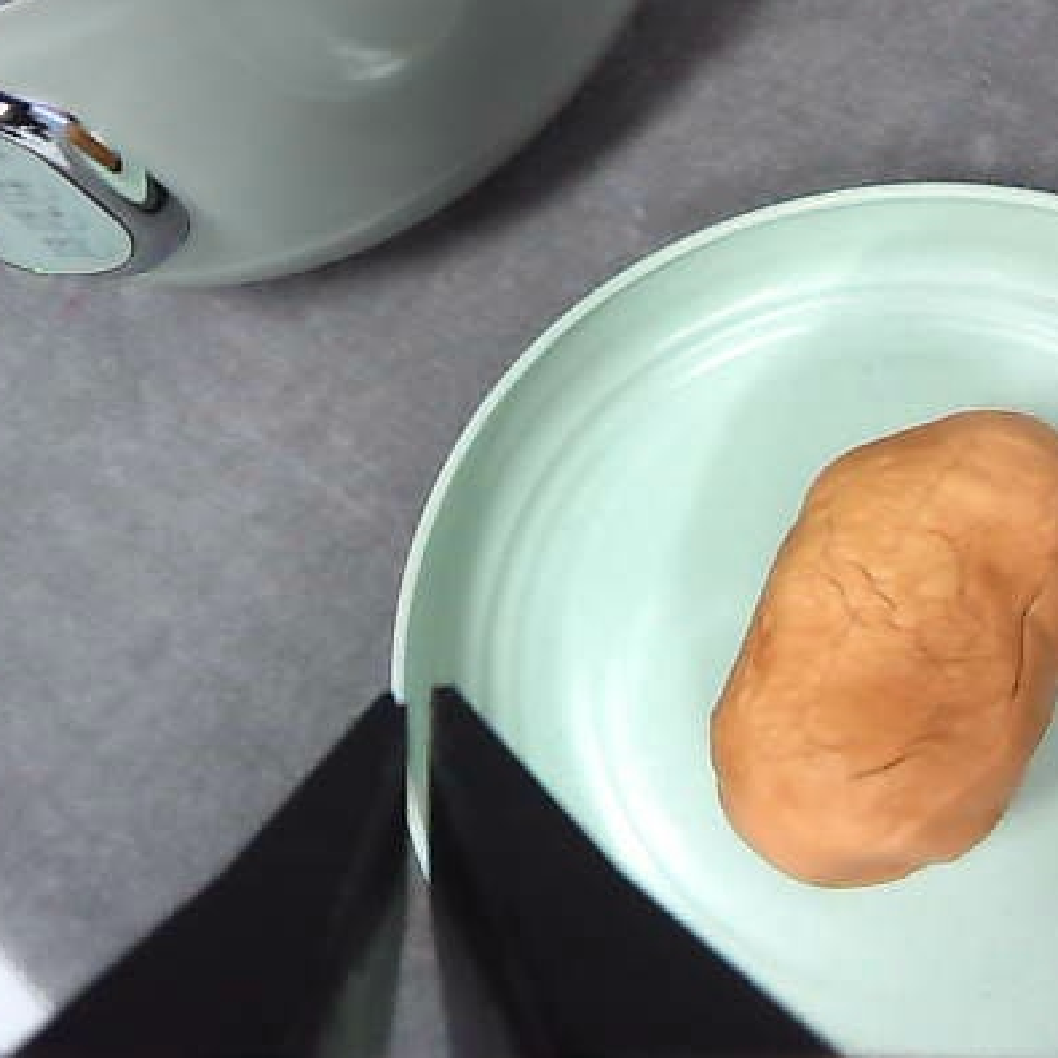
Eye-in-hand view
Which object lies further away from the lens, the object seen at (914, 646) or the object seen at (312, 44)? Answer in a sentence. Answer: It's the object seen at (312, 44).
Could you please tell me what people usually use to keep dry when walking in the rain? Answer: An umbrella or a raincoat
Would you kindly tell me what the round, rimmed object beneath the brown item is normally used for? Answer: It is a plate, normally used for serving or holding food.
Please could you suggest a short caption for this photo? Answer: Gripper at the edge of a mint-green plate
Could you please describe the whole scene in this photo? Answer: A pale mint-green plate sits on a mottled grey surface, holding a rounded, orange-brown item that looks like bread or a potato. At the upper left is part of a smooth, pale grey-green object with a shiny metallic trim. The dark jaws of a gripper reach in from the bottom, near the plate's rim.
What is the maximum extent of the object seen at (914, 646)? Answer in a sentence. Answer: It's about 3.5in long.
